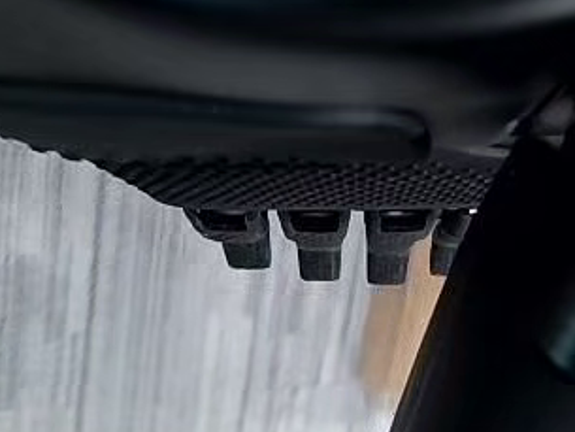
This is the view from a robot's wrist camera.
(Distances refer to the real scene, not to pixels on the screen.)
how far between the spot at pixel column 249, row 183 and the spot at pixel column 180, row 123
28mm
Now determine: the spot at pixel column 61, row 117 or the spot at pixel column 361, row 189, which is farther from the camera?
The spot at pixel column 361, row 189
Does the spot at pixel column 180, row 123 appear deeper in the image than the spot at pixel column 249, row 183?
No
What's the camera depth reading for the spot at pixel column 347, row 355?
1108mm
From this vantage point, how far off is the spot at pixel column 262, row 293?
935mm
Any idea how far the spot at pixel column 347, row 355 is from the spot at pixel column 262, row 293?
279mm
distance from the spot at pixel column 191, row 187 to the spot at pixel column 61, row 117?
29mm
What depth would a depth sensor at the camera report for the spot at pixel column 191, row 187?
94mm
